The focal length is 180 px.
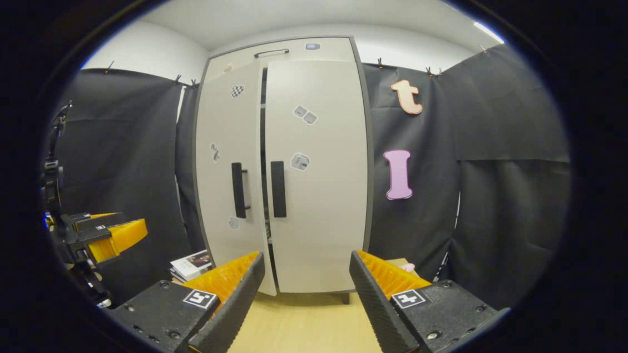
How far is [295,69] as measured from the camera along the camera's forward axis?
0.394 meters

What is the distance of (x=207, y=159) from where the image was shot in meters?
0.429

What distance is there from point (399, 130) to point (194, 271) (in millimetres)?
1331

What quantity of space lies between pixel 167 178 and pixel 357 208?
123.8 cm

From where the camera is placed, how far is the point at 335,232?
0.438 meters

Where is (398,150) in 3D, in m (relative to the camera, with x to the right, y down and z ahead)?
(0.482, -0.169, 0.927)

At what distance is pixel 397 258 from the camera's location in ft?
3.116

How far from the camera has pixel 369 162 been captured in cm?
43.6

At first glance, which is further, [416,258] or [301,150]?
[416,258]

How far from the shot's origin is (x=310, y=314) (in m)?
0.447

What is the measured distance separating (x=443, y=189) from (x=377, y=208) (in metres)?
0.457

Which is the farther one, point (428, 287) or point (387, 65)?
point (387, 65)

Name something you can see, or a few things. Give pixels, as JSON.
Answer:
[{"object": "shoe cabinet", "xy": [280, 50]}]

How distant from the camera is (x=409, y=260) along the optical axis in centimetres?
93.9

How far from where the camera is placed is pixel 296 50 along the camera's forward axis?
436 mm

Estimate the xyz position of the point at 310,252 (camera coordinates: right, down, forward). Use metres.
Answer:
(-0.007, 0.229, 0.433)

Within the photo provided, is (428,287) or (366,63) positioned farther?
(366,63)

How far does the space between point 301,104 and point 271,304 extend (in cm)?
77.0
